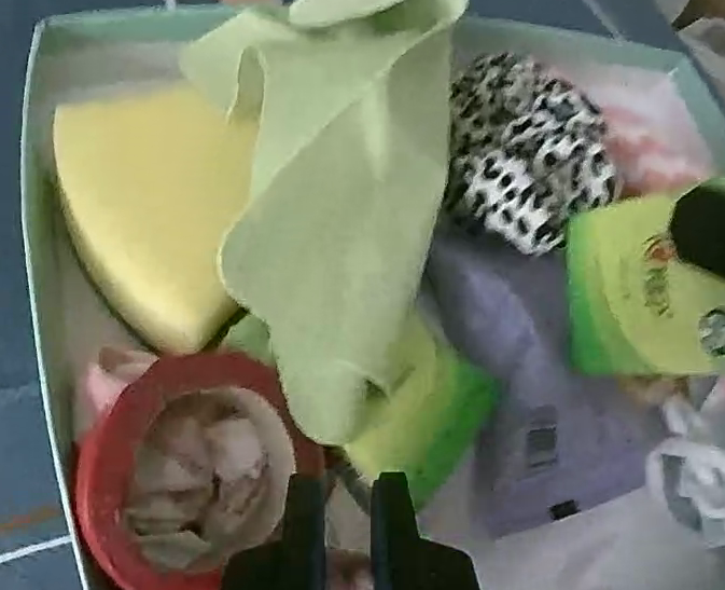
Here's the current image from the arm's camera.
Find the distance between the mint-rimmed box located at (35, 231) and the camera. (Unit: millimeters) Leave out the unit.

146

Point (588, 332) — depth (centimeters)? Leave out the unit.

17.5

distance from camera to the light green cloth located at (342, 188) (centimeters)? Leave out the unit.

15.3

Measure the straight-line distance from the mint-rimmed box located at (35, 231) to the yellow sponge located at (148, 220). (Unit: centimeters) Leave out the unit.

2.9

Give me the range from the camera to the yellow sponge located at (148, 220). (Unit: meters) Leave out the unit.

0.155

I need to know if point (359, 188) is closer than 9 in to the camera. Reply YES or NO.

YES.

